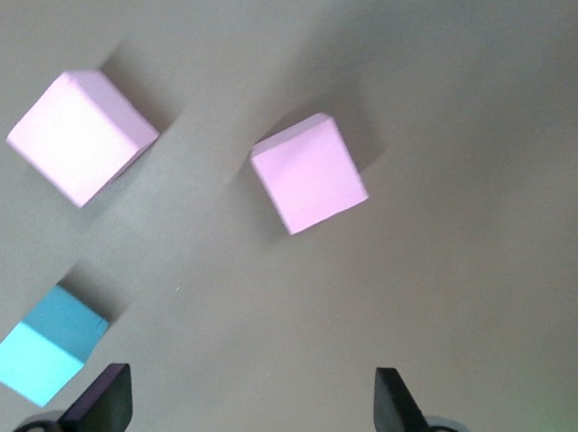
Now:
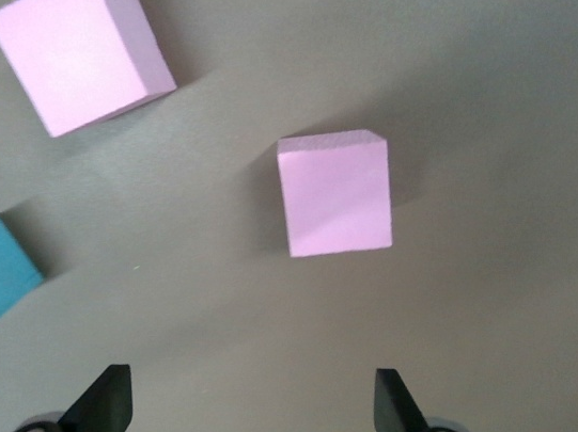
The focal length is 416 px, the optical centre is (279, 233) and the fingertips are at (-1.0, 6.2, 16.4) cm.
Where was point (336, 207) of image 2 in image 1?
[312, 184]
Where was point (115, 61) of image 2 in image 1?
[107, 133]
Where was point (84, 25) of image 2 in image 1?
[76, 114]
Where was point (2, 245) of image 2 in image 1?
[69, 305]
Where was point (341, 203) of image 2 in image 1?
[314, 179]
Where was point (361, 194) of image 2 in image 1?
[328, 166]
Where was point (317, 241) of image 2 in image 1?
[308, 215]
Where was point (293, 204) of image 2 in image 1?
[278, 193]
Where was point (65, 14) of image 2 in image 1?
[60, 112]
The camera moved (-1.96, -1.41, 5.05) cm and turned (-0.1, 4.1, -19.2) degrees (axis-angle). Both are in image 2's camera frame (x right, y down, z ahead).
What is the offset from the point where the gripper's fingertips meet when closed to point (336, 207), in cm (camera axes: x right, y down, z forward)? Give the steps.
In image 1: (312, 184)
Lens distortion: small
Corrected for the turn = (312, 184) rotated by (0.1, -4.1, 19.2) degrees = (297, 192)
Parallax in x = 297 - 336 = -39 px
Pixels from centre = 297 - 279 = 18 px
Depth = (focal length × move right - pixels from centre × move ahead) / parallax = (416 × (-1.96) - 18 × 5.05) / (-39) = (-815.36 - 90.9) / (-39) = -906.26 / (-39) = 23.2 cm
Right of the camera = (x - centre x) × depth / focal length = (336 - 279) × 23.2 / 416 = 3.2 cm
Down from the camera = (y - centre y) × depth / focal length = (207 - 233) × 23.2 / 416 = -1.4 cm
Offset = (right, down, depth) - fingertips = (3.2, -1.4, 23.2) - (-1.0, 6.2, 16.4) = (4.2, -7.6, 6.8) cm
Between the fingers? no
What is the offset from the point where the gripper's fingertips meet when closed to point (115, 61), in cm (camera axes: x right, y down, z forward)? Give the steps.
In image 1: (107, 133)
Lens distortion: small, but the point shifts too little to triangulate reliably
Estimated depth ≈ 20.9 cm
Right of the camera = (x - centre x) × depth / focal length = (115 - 279) × 20.9 / 416 = -8.2 cm
Down from the camera = (y - centre y) × depth / focal length = (61 - 233) × 20.9 / 416 = -8.6 cm
Offset = (right, down, depth) - fingertips = (-8.2, -8.6, 20.9) - (-1.0, 6.2, 16.4) = (-7.2, -14.8, 4.5) cm
Between the fingers? no
